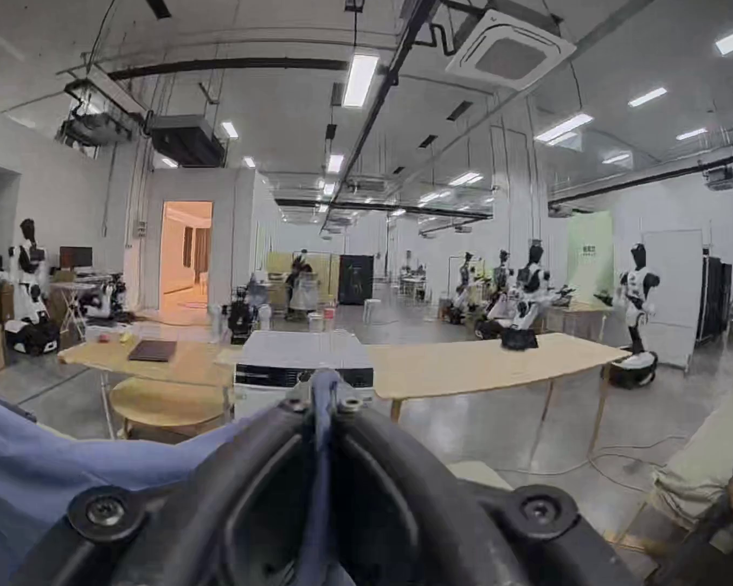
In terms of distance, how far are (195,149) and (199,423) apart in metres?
5.035

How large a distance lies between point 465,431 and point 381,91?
4.094 metres

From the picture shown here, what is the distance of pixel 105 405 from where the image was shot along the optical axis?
51.77 inches

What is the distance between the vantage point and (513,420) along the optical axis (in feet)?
7.916

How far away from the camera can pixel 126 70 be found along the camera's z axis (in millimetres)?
2418

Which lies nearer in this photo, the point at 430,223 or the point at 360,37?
the point at 360,37

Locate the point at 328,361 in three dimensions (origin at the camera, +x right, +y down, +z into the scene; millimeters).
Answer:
(-157, 294, 1296)

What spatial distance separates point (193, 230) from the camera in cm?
603.1

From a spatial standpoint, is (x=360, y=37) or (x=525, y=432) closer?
(x=525, y=432)

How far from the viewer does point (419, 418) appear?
258.9cm

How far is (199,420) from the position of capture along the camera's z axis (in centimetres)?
134.7

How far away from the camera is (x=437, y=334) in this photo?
5.673 m

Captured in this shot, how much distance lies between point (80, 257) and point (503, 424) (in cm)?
636.9

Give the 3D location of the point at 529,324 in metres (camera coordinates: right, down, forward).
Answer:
(2.222, 0.482, 3.878)

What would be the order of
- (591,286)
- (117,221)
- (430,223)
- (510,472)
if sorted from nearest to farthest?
(510,472) → (591,286) → (117,221) → (430,223)

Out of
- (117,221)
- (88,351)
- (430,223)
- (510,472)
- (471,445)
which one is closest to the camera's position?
(88,351)

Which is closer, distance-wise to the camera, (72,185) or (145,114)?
(72,185)

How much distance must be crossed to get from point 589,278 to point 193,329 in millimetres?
6128

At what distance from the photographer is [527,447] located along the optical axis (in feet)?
6.441

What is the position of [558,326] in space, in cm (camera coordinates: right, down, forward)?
(290.7, 58.1, 415.1)

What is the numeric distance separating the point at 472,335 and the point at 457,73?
436.1 cm

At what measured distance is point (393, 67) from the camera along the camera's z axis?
309.1cm

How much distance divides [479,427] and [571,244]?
146.97 inches
